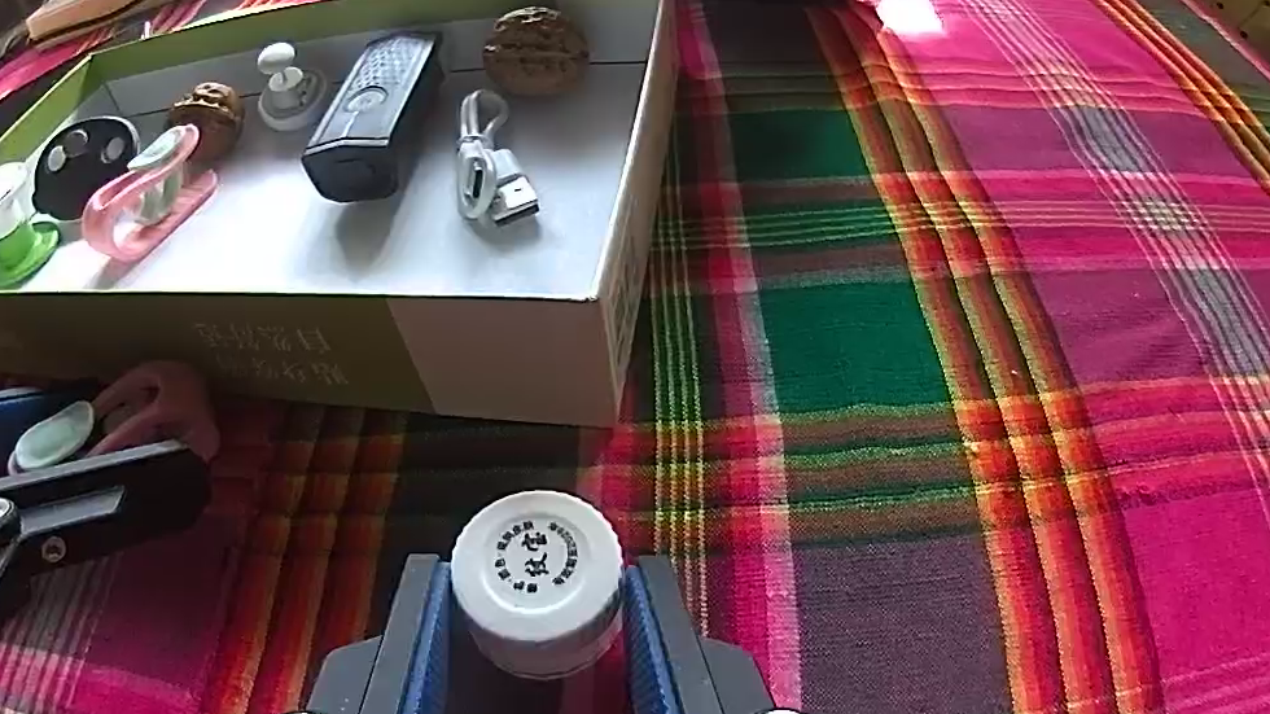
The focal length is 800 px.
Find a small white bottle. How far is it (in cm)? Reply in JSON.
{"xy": [537, 581], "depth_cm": 11.8}
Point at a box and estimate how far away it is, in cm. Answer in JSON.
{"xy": [508, 367], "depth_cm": 14.6}
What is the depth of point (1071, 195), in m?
0.176
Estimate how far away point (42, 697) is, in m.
0.137
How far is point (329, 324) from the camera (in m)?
0.146
